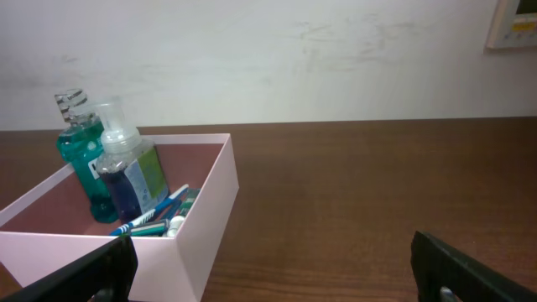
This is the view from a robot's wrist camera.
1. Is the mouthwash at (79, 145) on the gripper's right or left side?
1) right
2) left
2
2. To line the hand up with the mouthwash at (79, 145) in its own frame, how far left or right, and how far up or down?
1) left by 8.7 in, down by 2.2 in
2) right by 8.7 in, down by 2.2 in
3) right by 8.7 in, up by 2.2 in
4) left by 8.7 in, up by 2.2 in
1
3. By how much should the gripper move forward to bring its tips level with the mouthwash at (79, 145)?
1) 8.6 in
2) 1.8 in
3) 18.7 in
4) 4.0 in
1
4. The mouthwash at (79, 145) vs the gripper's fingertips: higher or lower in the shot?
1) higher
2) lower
1
